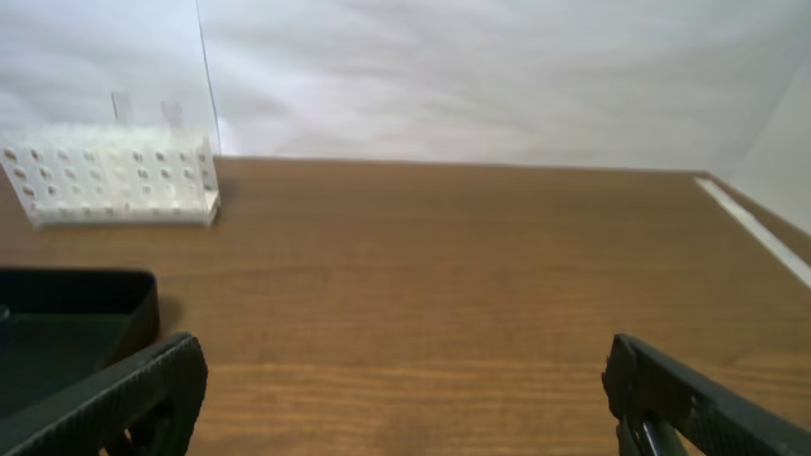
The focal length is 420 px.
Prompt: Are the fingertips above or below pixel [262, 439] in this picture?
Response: above

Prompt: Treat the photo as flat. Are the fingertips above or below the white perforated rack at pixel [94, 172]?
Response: below

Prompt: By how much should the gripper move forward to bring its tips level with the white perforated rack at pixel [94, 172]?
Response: 283 mm

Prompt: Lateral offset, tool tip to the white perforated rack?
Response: 327 mm to the left

